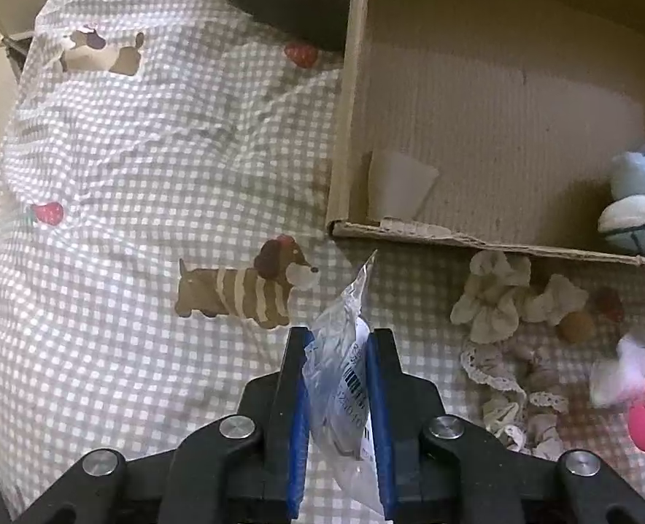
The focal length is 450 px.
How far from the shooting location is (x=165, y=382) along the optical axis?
0.632 ft

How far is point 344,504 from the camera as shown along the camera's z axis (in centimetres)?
16.0

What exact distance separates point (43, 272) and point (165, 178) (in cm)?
8.7

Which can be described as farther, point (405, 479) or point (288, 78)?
point (288, 78)

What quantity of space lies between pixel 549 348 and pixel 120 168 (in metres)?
0.258

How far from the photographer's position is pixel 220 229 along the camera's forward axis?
225 mm

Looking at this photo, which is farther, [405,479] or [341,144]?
[341,144]

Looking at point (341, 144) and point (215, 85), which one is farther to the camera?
point (215, 85)

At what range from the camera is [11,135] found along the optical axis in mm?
286

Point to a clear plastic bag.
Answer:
[345,347]

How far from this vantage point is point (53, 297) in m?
0.206

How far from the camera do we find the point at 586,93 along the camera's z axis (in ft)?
0.794

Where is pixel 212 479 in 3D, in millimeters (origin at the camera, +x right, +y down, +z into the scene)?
(-18, 35, 64)

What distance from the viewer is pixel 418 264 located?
227 mm

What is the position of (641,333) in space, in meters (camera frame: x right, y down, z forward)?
(0.190, 0.047, 0.219)

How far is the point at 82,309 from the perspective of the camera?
204mm

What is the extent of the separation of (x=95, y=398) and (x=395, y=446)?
0.162 meters

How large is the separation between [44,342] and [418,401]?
0.191 m
